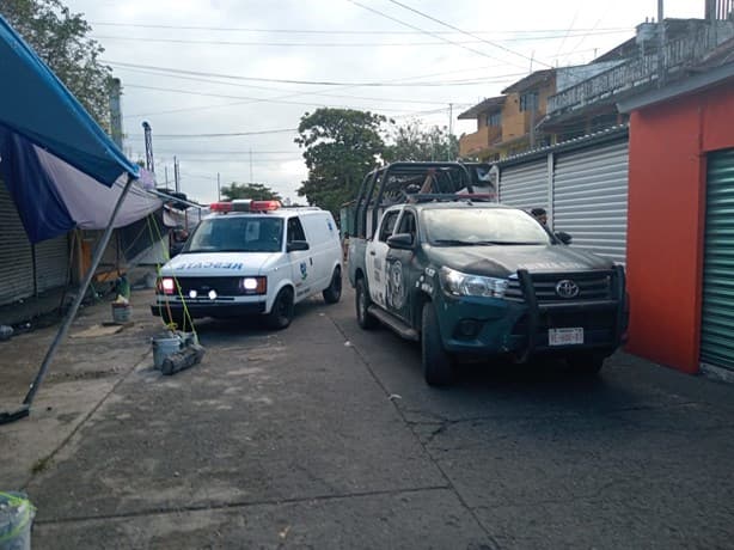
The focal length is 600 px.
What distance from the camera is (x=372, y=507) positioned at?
3537 mm

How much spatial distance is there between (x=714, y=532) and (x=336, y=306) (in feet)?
31.0

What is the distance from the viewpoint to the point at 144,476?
13.2 feet

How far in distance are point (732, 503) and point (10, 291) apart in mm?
12658

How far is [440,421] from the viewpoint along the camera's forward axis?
5.03 m

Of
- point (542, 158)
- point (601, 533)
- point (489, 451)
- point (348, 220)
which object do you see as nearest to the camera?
point (601, 533)

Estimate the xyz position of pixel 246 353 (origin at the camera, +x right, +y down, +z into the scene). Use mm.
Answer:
(-1570, 1023, 7887)

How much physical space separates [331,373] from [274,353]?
142 centimetres

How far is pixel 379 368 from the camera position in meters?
6.84

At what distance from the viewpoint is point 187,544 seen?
3.17 m

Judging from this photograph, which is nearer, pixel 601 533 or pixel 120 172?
pixel 601 533

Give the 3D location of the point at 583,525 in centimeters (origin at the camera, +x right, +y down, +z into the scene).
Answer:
(119, 137, 330)

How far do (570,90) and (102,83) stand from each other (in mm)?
17823

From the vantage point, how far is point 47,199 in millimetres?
9094

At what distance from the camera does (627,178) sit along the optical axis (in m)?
7.97

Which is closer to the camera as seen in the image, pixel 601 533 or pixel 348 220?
pixel 601 533

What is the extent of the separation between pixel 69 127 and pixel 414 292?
11.5 feet

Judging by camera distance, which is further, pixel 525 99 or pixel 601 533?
pixel 525 99

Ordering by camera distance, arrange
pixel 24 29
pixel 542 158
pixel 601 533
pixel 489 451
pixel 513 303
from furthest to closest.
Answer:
pixel 24 29
pixel 542 158
pixel 513 303
pixel 489 451
pixel 601 533

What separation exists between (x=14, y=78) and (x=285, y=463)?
335 cm

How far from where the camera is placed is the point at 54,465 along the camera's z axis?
4230 millimetres

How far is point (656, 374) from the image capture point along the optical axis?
6402 millimetres

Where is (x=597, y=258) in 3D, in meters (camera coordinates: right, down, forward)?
(2.21, -0.15, 5.80)
